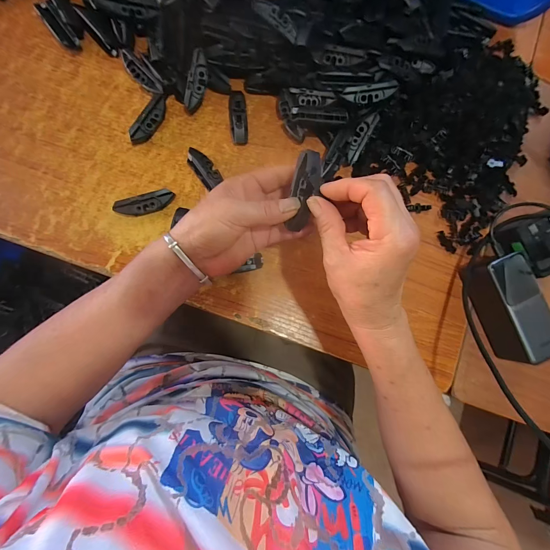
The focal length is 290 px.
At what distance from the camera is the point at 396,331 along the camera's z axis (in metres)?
0.241

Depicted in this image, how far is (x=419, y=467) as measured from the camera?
258mm

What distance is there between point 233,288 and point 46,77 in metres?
0.364

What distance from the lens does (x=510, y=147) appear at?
38.3 cm

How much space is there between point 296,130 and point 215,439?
36.4 cm

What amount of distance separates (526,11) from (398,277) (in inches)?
20.33

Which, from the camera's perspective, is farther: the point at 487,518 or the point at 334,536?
the point at 487,518

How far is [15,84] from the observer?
36.2 centimetres

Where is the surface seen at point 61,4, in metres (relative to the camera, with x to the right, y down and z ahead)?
(-0.270, -0.341, 0.362)

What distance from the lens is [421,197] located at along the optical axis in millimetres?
397

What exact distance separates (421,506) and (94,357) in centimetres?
31.9

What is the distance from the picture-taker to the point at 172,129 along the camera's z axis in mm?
376

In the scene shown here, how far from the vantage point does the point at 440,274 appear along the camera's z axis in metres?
0.389

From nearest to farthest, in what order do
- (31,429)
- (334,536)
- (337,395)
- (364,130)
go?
1. (334,536)
2. (31,429)
3. (364,130)
4. (337,395)

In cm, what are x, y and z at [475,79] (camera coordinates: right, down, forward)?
(26.6, -26.0, 38.1)

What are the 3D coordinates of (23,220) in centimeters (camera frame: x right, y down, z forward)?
(-29.8, -6.4, 34.0)

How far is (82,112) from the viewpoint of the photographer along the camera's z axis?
1.207 ft

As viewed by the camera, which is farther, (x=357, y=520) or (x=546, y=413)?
(x=546, y=413)

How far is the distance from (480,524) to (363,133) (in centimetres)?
41.8

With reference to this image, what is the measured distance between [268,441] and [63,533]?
0.440 ft

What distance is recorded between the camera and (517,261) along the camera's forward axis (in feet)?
1.134

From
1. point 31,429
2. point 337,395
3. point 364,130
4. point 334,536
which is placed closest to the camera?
point 334,536

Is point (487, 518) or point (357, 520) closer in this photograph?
point (357, 520)
